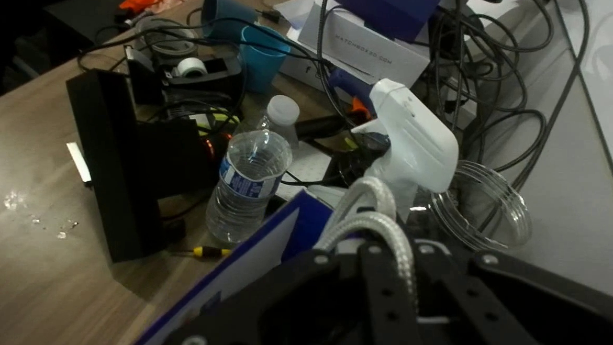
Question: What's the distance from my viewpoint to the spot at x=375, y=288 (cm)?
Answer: 9.9 centimeters

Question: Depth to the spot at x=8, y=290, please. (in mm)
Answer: 343 millimeters

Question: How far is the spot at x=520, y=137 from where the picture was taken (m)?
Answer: 0.665 meters

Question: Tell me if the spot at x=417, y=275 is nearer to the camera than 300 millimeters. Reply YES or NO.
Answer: YES

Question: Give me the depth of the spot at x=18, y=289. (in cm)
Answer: 34.6 centimeters

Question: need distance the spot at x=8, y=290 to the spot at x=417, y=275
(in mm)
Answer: 381 millimeters

